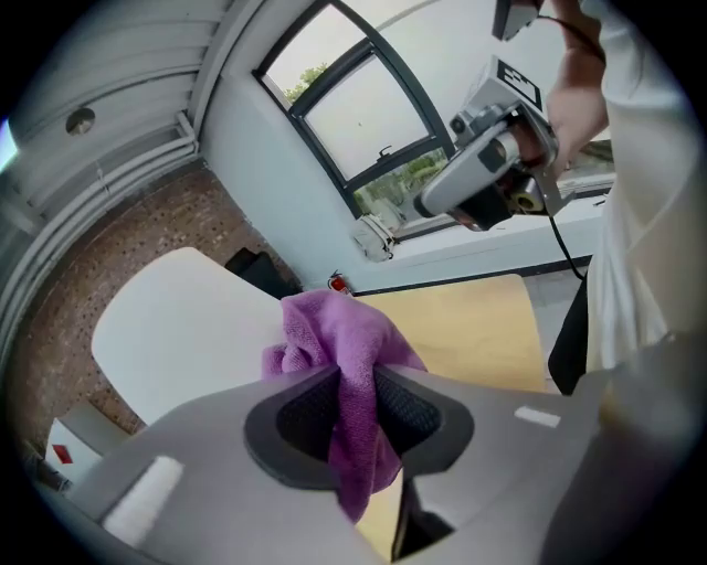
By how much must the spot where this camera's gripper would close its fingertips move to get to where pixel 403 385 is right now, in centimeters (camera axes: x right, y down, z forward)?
(1.7, -0.3, -3.9)

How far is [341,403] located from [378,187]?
156.8 cm

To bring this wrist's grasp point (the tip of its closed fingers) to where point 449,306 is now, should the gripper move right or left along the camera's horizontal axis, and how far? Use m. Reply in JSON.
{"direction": "right", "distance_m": 0.209}

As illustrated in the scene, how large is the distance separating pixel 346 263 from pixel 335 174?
825mm

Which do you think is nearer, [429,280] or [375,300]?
[375,300]

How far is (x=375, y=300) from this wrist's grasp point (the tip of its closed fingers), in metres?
0.408

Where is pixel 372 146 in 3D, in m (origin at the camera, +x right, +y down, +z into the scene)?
(0.157, -1.047, 1.065)

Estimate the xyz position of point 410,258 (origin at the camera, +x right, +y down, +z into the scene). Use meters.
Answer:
(0.466, -0.189, 1.291)

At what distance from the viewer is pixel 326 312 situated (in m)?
0.120

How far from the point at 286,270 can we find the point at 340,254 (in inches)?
36.30

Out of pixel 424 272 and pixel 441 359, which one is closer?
pixel 441 359

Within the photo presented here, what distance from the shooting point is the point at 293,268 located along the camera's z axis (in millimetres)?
2126

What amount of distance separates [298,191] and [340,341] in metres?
1.491

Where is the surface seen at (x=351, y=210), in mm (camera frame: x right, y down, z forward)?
(-5, -676, 1486)

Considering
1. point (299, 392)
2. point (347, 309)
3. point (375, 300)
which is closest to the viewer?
point (299, 392)

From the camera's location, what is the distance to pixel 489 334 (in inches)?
9.58

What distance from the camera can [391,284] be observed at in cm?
157.3

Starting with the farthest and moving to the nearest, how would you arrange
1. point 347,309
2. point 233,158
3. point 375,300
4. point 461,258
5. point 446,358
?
1. point 233,158
2. point 461,258
3. point 375,300
4. point 446,358
5. point 347,309

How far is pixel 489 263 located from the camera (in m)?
1.000

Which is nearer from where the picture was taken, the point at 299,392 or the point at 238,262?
the point at 299,392

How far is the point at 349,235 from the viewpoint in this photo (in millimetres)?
1401

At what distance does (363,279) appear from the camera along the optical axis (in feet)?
5.568

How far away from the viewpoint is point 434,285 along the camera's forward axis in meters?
1.355

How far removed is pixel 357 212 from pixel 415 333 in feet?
4.571

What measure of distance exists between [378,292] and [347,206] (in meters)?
0.918

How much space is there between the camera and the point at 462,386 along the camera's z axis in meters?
0.064

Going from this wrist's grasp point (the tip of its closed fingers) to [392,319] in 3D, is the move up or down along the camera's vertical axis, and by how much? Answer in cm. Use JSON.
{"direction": "down", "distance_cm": 4.2}
